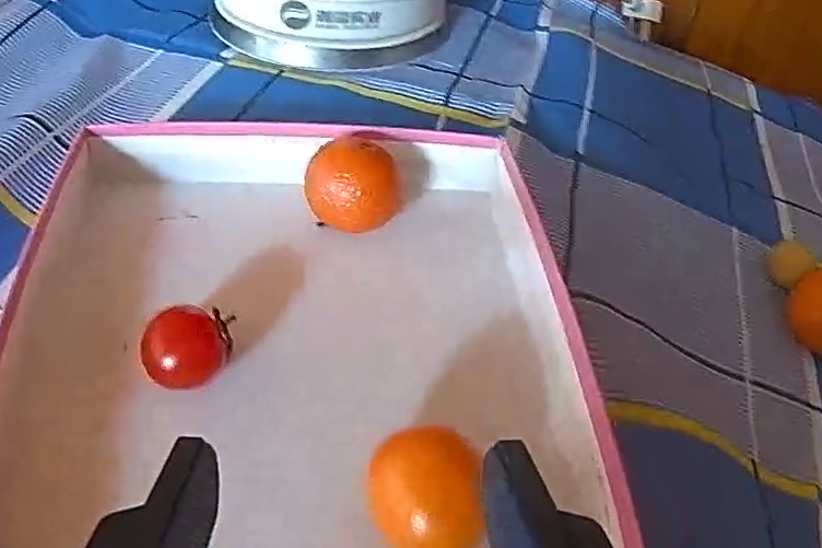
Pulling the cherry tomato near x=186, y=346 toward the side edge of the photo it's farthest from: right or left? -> right
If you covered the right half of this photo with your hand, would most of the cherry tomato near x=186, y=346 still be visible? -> yes
